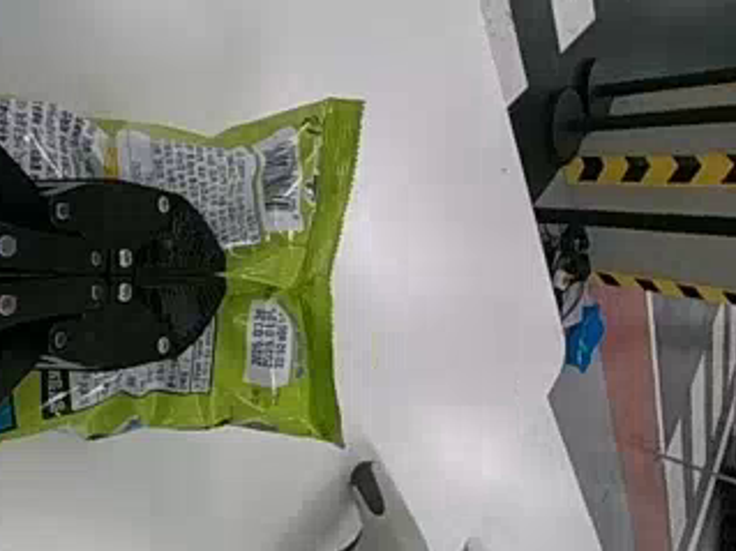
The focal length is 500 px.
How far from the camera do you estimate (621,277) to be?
2457 millimetres

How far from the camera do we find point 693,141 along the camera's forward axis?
2.087 metres

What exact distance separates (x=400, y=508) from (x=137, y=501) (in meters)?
0.181

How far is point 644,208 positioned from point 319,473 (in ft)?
7.354

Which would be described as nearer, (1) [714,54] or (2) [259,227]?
(2) [259,227]

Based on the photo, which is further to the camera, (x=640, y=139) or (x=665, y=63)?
(x=665, y=63)

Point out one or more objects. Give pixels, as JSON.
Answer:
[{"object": "green bag", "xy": [289, 330]}]

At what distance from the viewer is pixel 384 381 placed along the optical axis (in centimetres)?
41.3

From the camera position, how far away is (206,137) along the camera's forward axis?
10.06 inches

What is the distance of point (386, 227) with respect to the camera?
390 mm

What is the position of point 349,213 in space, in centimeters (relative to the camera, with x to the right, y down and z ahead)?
(-1.3, -4.5, 36.0)

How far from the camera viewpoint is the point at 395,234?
0.398 meters

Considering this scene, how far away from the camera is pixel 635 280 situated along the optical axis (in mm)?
2417

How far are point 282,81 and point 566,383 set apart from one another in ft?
8.984

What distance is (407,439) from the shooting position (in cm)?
44.7

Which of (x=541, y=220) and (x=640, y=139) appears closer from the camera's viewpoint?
(x=541, y=220)

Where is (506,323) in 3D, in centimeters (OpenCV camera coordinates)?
(15.3, 5.4, 54.9)

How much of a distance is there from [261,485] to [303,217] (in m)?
0.196
